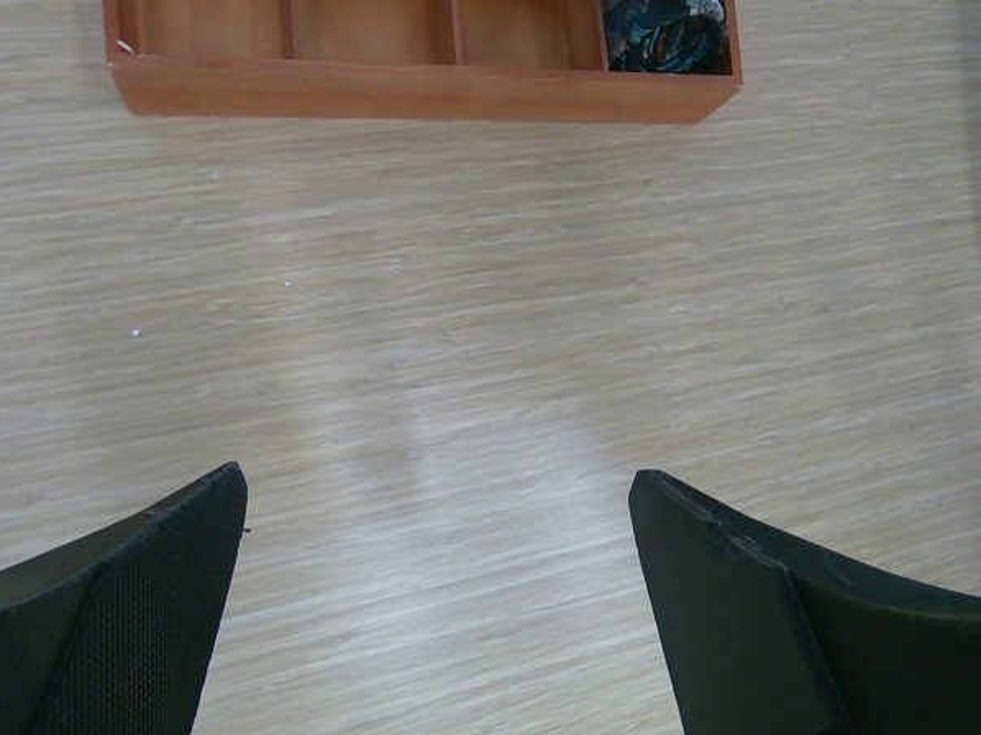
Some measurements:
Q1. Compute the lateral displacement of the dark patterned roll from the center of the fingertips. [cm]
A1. Right 11.9 cm

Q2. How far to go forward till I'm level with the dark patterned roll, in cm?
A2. Roughly 29.7 cm

